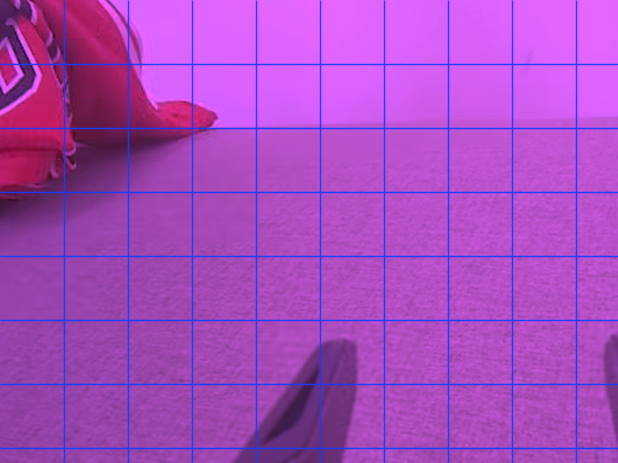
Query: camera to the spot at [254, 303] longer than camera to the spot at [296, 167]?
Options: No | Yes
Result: No
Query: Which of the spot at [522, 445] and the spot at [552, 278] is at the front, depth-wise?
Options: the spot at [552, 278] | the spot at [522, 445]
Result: the spot at [522, 445]
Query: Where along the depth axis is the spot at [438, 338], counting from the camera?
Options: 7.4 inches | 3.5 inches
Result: 7.4 inches
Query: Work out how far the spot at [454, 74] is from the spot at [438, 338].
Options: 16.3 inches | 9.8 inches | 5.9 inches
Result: 16.3 inches
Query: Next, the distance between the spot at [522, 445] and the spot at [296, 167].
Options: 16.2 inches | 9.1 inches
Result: 9.1 inches
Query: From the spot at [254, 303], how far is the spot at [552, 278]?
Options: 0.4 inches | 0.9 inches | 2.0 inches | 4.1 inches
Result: 4.1 inches
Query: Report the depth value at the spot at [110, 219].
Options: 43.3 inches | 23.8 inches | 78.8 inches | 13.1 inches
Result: 13.1 inches
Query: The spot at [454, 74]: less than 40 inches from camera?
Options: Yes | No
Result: Yes
